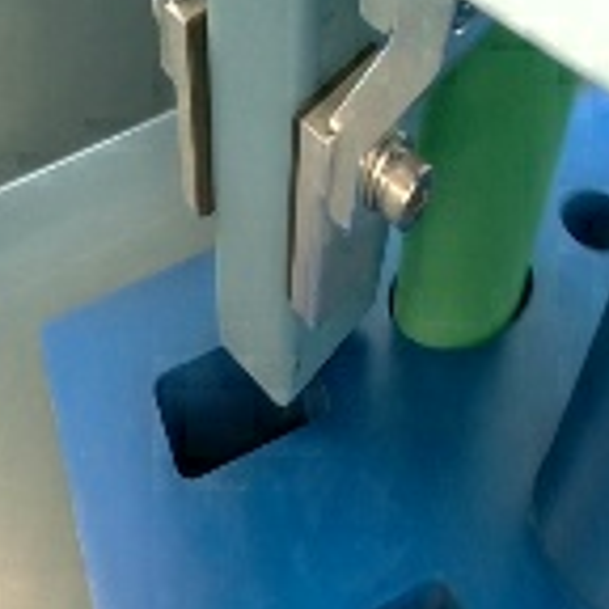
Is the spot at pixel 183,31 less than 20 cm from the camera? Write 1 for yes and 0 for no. 1
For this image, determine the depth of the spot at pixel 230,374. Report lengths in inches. 7.8
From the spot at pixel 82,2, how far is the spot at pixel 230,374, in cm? 17.3
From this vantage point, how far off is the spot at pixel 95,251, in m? 0.282
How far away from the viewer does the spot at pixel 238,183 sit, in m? 0.142
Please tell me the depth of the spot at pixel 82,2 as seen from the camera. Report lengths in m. 0.296
